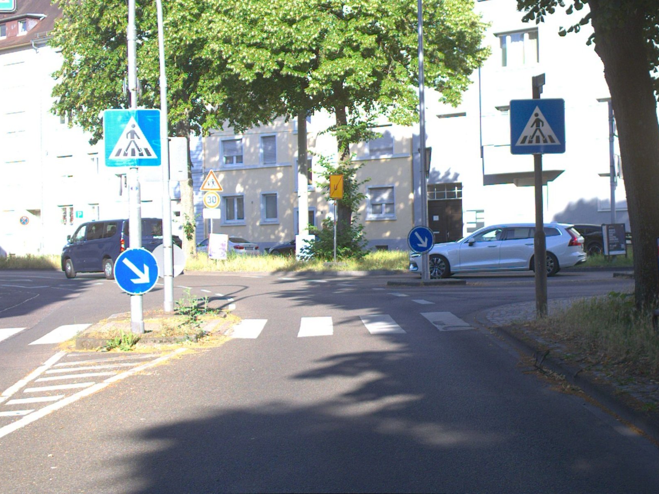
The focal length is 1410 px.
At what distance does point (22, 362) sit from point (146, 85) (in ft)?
120

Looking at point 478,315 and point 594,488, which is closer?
point 594,488

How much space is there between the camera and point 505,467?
29.3ft

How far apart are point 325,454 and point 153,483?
57.2 inches

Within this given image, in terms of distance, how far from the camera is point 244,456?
30.8 feet

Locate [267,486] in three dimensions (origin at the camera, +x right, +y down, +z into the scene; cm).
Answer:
(-36, 140, 834)

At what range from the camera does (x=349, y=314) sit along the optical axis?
929 inches

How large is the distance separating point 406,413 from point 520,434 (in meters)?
1.38

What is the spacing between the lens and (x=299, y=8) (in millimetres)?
43232

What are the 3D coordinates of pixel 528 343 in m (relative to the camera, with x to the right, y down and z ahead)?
(2.35, 1.14, 16.68)

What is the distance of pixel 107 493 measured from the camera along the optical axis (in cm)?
806

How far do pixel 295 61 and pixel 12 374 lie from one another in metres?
29.3

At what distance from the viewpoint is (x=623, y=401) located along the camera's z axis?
37.3 ft

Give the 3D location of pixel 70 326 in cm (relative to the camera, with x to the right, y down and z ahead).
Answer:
(-406, 123, 2210)

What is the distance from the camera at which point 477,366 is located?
49.2 feet

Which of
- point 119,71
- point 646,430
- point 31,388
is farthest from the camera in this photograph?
point 119,71

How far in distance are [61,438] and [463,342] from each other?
8544 millimetres

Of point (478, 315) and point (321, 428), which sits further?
point (478, 315)

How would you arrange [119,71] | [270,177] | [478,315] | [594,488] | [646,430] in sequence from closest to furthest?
[594,488]
[646,430]
[478,315]
[119,71]
[270,177]

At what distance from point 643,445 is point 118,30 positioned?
43.6 metres

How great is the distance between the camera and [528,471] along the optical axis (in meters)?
8.85

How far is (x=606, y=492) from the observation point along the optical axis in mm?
8086

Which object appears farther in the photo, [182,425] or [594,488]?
[182,425]
